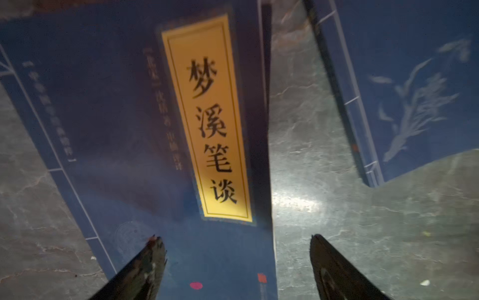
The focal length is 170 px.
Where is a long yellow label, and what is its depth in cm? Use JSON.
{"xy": [197, 44], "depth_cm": 7.1}
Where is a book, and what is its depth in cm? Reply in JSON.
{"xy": [133, 82], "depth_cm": 8.1}
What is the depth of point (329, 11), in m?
0.094
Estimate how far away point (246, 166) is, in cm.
8.8
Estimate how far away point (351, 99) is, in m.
0.110
